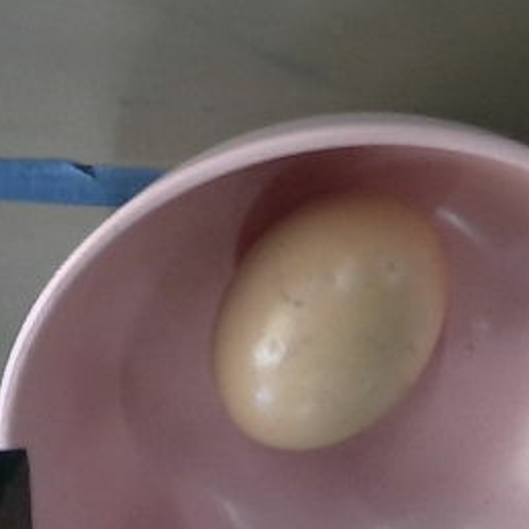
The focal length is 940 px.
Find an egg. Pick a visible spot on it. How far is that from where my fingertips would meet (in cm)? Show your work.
Where the fingertips would meet: pixel (309, 471), depth ≈ 16.0 cm
Egg: pixel (327, 327), depth ≈ 18.4 cm
Forward = object depth − fingertip depth = 18.4 − 16.0 = 2.4 cm
Right of the fingertips ≈ 0.5 cm
Down from the fingertips ≈ -1.9 cm
Total distance = √(forward² + right² + down²) = √(2.4² + 0.5² + (-1.9)²) = 3.1 cm
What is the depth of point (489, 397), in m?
0.214
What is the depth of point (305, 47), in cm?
20.1
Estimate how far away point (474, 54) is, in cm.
20.0
